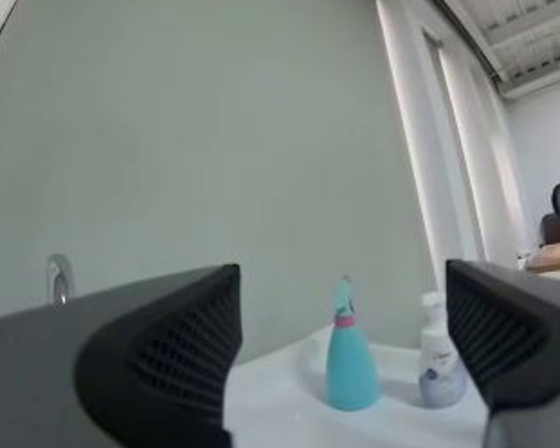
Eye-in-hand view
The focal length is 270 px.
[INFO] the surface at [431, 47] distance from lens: 64.4 in
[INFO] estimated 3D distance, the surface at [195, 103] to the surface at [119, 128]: 7.3 in
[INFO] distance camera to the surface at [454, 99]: 68.7 in
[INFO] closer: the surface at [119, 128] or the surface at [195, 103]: the surface at [119, 128]
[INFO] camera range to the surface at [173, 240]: 23.0 in
